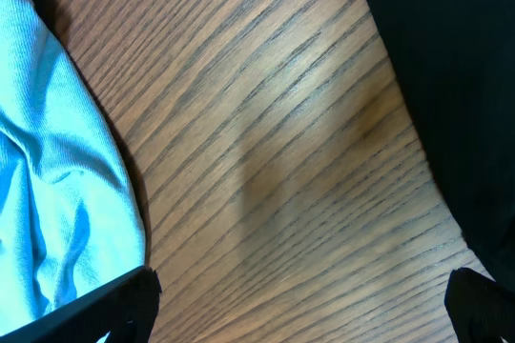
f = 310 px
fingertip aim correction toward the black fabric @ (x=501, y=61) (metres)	right 0.082 and up 0.059
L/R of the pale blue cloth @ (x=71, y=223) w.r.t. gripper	left
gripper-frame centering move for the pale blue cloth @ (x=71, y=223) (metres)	left 0.137 and down 0.033
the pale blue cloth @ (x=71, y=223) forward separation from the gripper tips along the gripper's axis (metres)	0.079
